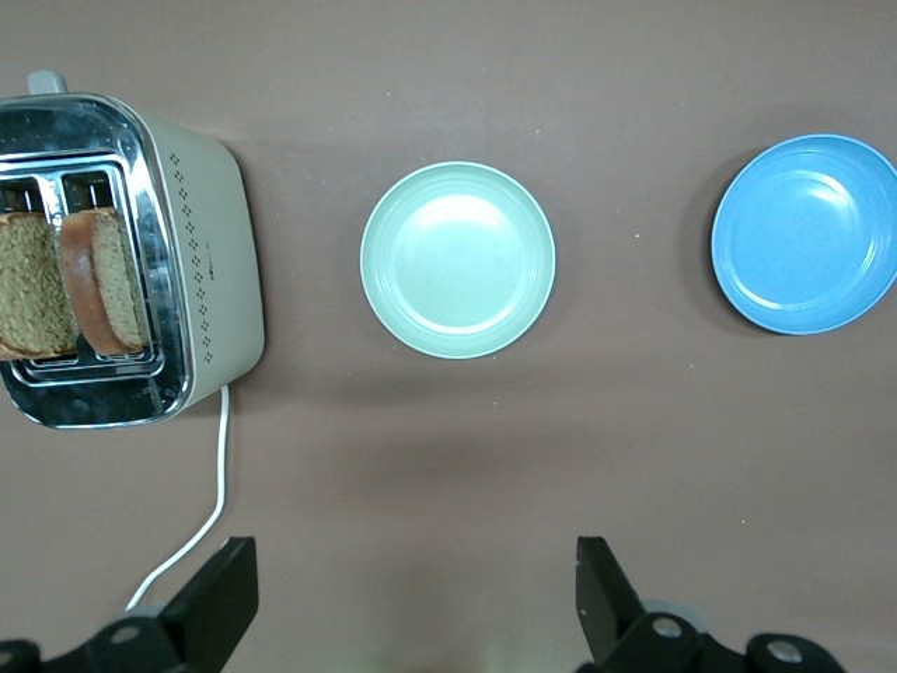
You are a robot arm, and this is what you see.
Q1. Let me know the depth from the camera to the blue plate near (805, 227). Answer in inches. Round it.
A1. Approx. 22 in.

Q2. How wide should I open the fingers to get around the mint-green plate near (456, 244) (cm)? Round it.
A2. Approx. 20 cm.

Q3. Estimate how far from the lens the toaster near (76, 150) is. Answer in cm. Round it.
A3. Approx. 39 cm.

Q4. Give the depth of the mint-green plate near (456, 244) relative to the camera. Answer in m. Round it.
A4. Approx. 0.57 m.

